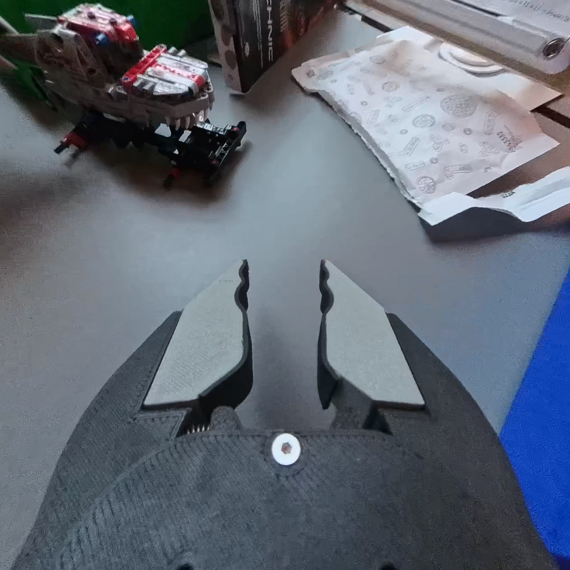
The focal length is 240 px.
please estimate depth for the spot at pixel x=411, y=281
(in inches)
7.2 inches.

From the camera's point of view, which is nearer: the spot at pixel x=340, y=254 or the spot at pixel x=228, y=181?
The spot at pixel x=340, y=254.

Is the spot at pixel x=160, y=172 further back in the scene than the spot at pixel x=468, y=272? True or false?
True.

How far does the spot at pixel x=84, y=362 lie from the point of view of this shot? (in inches)
6.1 inches.

Can you tell how far the spot at pixel x=437, y=248 is from the camera? (in inches)
7.8 inches.

Not the pixel distance, the real one: how far is the spot at pixel x=340, y=254 from the spot at pixel x=84, y=362? (in inches)
7.7 inches.

